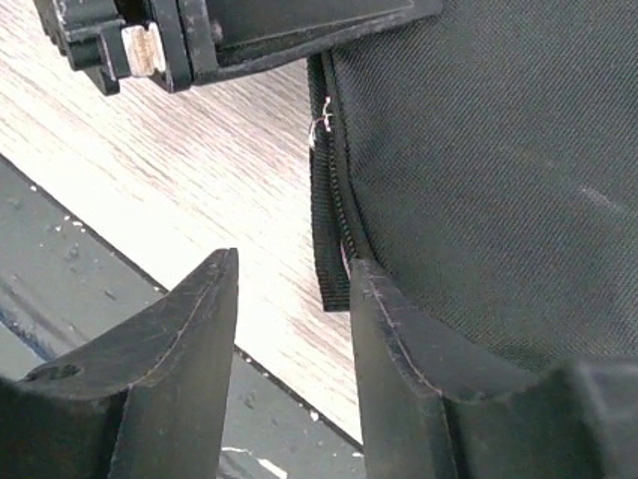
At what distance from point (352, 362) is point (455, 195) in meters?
0.100

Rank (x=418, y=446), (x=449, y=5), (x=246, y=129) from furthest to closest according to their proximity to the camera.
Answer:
(x=246, y=129)
(x=449, y=5)
(x=418, y=446)

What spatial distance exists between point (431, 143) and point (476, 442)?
14.0 cm

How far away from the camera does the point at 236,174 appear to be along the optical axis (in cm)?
25.9

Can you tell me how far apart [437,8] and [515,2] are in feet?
0.091

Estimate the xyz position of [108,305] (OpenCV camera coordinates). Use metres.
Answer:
(-0.097, 0.030, 0.270)

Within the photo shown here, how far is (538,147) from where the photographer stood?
178 mm

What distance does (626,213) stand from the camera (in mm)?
177

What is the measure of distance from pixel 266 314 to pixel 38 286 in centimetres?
11.0

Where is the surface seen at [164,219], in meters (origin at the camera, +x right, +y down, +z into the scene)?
(-0.070, -0.009, 0.265)

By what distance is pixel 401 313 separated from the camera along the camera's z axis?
10.5cm

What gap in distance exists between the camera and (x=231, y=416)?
0.263 m

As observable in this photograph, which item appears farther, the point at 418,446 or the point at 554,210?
the point at 554,210

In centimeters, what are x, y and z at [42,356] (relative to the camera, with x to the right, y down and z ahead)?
(-12.7, 5.4, 27.0)

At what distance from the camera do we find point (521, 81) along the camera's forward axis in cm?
17.4

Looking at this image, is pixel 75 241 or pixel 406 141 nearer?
pixel 406 141

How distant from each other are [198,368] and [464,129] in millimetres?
121

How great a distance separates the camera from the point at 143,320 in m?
0.099

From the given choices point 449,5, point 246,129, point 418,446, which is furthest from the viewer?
point 246,129

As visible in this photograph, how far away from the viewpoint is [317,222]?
17.7cm

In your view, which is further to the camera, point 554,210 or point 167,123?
point 167,123

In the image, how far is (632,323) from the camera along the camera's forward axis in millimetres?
180

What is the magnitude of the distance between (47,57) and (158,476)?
10.18 inches
